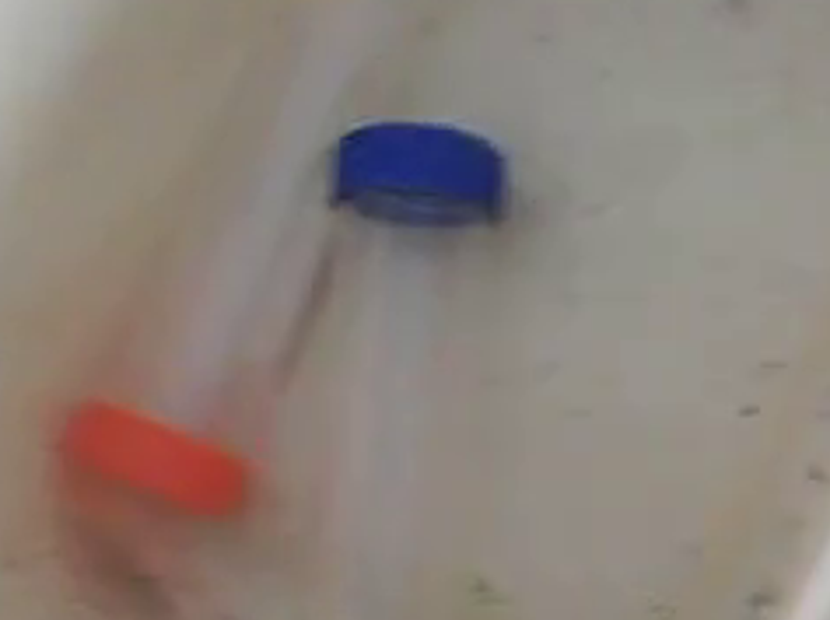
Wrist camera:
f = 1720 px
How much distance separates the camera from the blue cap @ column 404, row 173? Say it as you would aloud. Thirteen inches.
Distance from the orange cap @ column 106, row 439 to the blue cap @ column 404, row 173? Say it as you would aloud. Three inches.
